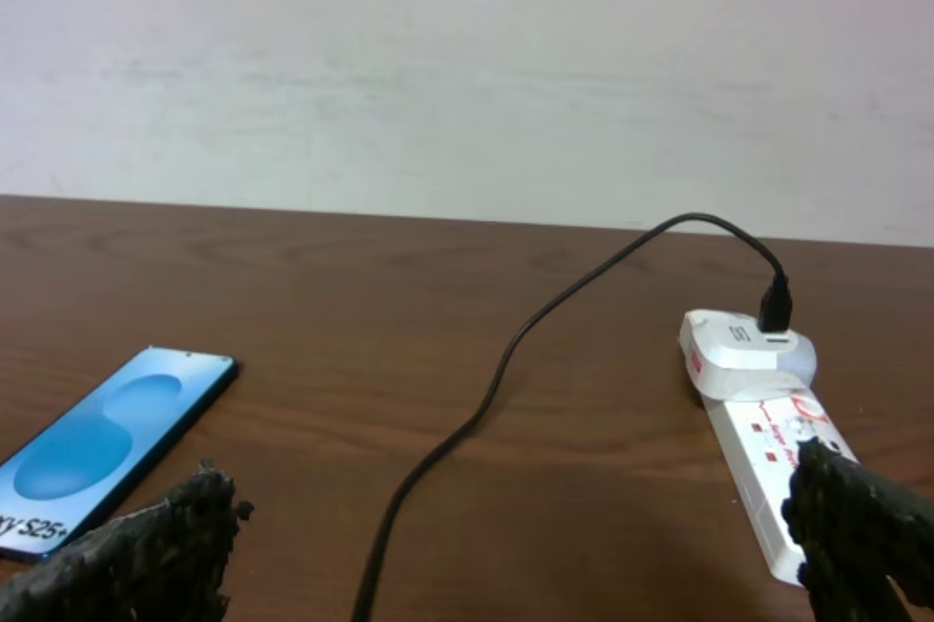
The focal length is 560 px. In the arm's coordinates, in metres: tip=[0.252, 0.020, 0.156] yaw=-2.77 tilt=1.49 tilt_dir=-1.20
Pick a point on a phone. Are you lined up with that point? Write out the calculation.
Phone: at (68, 477)
Going straight down, the gripper lands: below the picture
Gap right in the picture ≈ -0.216 m
Gap up in the picture ≈ 0.141 m
Picture right, in the arm's axes = (cos(yaw), sin(yaw)) = (cos(-2.77), sin(-2.77)) = (-0.932, -0.363)
Picture up, in the arm's axes = (-sin(yaw), cos(yaw)) = (0.363, -0.932)
Move = gap right × picture right + gap up × picture up = -0.216 × (-0.932, -0.363) + 0.141 × (0.363, -0.932) = (0.252, -0.053) m
New position = tip + move = (0.252, 0.020) + (0.252, -0.053) = (0.504, -0.033) m
Length of the move = √(0.252² + (-0.053)²) = 0.258 m
Lined up (within 0.02 m)? 0.258 ≥ 0.02, so no
